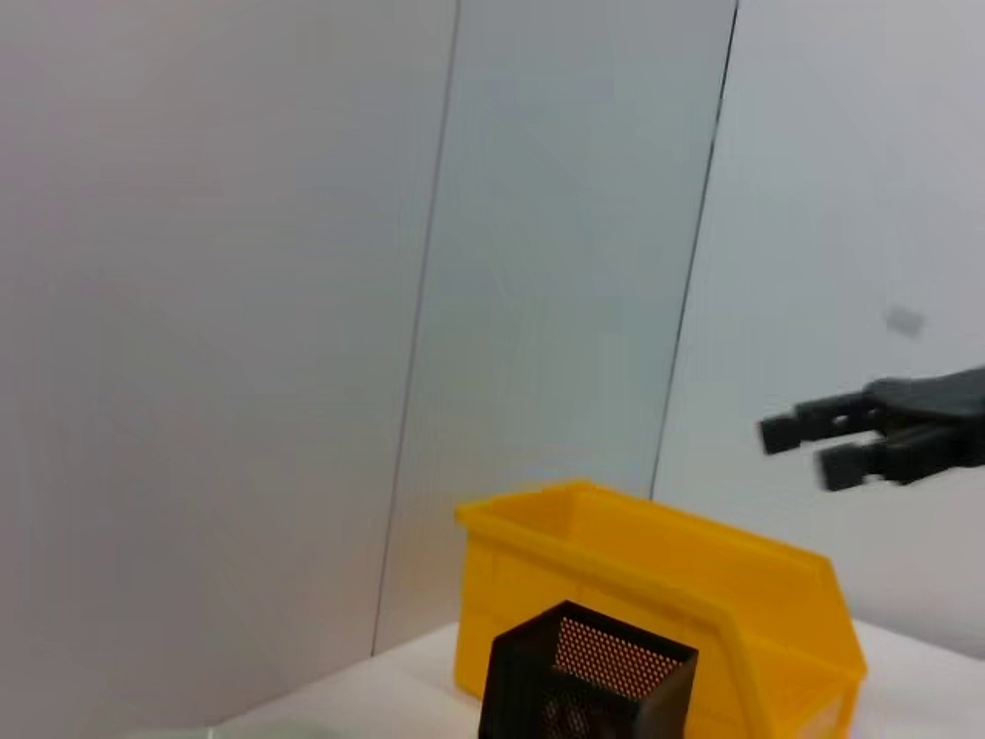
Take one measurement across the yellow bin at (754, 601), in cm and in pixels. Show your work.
Physical span ≈ 23.4 cm
Edge pixels: (465, 576), (862, 655)
Span in pixels = √((862 - 465)² + (655 - 576)²) = 405 px
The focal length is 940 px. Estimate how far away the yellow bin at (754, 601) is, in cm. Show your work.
Depth = focal length · physical span / span in pixels = 940 · 23.4 / 405 = 54.3 cm
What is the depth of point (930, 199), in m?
0.783
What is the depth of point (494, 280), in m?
0.633
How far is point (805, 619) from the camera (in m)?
0.564
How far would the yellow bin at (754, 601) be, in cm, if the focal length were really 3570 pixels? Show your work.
Depth = focal length · physical span / span in pixels = 3570 · 23.4 / 405 = 206.3 cm
